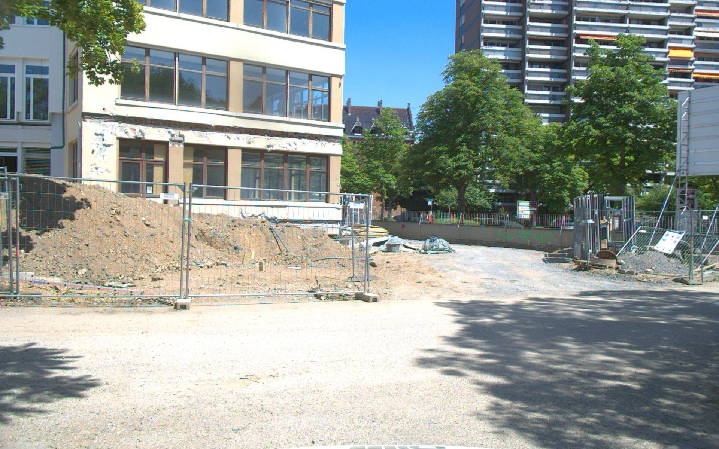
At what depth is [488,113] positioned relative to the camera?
4291cm

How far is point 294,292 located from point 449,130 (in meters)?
34.0

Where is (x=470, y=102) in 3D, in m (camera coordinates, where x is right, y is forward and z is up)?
(7.97, 45.73, 8.54)

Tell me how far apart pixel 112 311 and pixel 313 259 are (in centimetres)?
1081

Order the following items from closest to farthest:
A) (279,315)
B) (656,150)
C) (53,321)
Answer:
1. (53,321)
2. (279,315)
3. (656,150)

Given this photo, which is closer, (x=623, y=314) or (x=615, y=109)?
(x=623, y=314)

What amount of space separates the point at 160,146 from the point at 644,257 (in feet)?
70.3

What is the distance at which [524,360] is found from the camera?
681cm

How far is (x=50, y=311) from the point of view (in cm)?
928

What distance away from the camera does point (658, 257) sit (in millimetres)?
20713

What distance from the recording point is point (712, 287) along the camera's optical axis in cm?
1555

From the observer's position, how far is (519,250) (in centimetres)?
3066

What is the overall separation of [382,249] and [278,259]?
30.4 feet

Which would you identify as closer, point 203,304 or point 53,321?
point 53,321

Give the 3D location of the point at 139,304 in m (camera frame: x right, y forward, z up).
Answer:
(-3.82, 10.22, -1.35)

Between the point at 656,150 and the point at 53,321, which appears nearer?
the point at 53,321

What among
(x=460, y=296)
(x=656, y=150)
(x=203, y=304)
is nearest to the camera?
(x=203, y=304)

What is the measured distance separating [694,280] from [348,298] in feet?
35.0

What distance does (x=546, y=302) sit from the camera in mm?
12088

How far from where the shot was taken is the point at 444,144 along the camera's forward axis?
47409 millimetres

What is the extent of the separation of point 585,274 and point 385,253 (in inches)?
355

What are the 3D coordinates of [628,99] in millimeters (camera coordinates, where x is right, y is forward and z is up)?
(14203, 32663, 6248)

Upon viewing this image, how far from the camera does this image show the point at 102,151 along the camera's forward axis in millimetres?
27127
